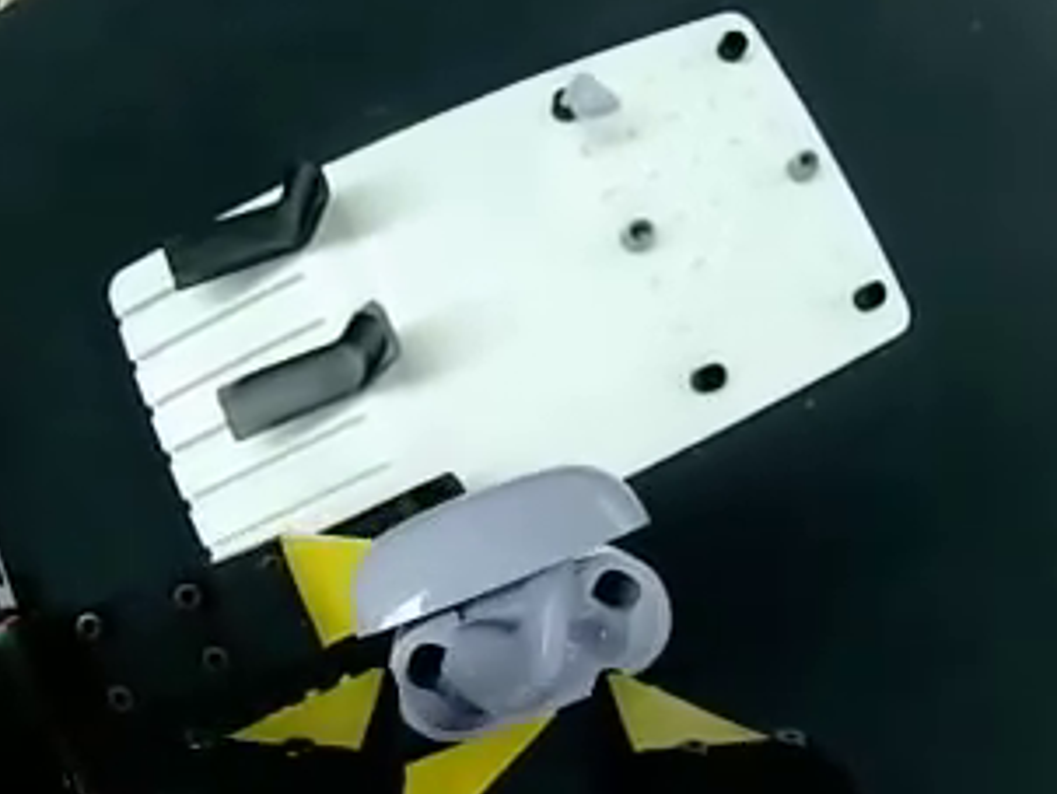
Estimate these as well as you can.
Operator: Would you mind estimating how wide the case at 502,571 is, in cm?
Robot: About 4.2 cm.
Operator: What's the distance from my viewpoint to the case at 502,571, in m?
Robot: About 0.103 m.
